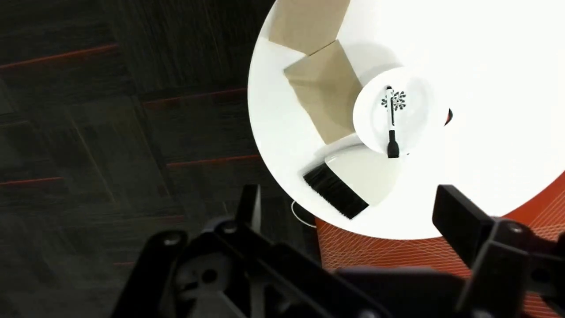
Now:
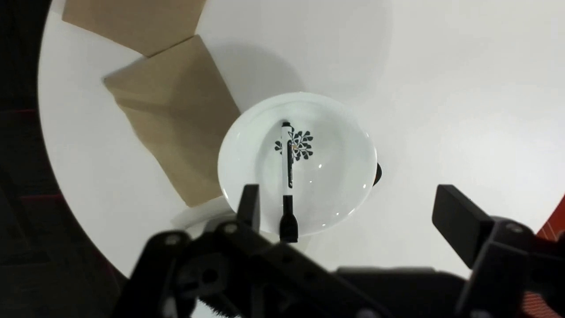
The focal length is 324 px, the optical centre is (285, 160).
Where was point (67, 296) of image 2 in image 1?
hidden
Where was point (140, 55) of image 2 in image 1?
[304, 55]
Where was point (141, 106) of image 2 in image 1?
[303, 83]
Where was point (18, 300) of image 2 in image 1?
hidden
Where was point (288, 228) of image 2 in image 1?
[392, 149]
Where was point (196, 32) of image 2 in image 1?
[336, 38]
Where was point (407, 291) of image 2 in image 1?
on the gripper
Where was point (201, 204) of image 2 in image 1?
[334, 142]
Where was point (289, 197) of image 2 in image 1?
[393, 131]
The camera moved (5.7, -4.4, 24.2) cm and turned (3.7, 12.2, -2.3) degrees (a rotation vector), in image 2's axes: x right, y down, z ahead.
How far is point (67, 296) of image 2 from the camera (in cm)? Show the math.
Match in image 1: hidden, so can't triangulate
Depth ≈ 137.2 cm
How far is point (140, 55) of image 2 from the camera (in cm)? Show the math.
Match in image 1: (304, 55)
Lens distortion: small
With the camera's turn undone = (304, 55) rotated by (-3.7, -12.2, 2.3) degrees = (239, 76)
Shift in x = 239 − 140 = 99 px
Pixels from centre = 239 − 285 = -46 px
Depth = (focal length × move right − pixels from centre × move ahead) / shift = (324 × 5.7 − (-46) × 24.2) / 99 = (1846.8 − (-1113.2)) / 99 = 2960 / 99 = 29.9 cm
